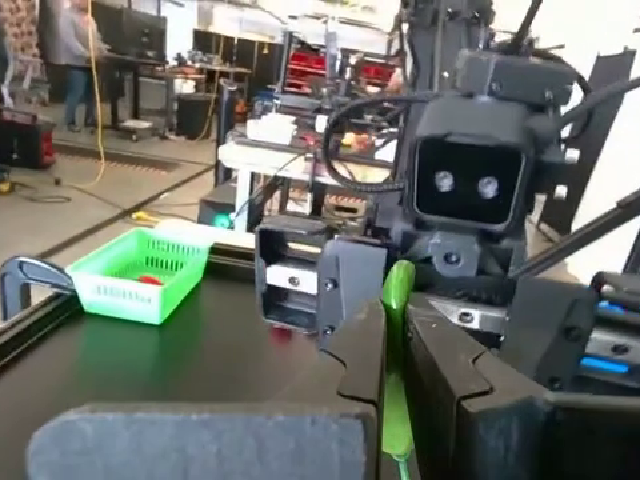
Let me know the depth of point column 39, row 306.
482 millimetres
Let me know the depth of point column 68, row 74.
4585 millimetres
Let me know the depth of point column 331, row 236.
190 millimetres
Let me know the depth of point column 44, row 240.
2698 millimetres
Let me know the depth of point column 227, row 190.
2346 millimetres
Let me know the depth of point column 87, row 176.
3811 millimetres
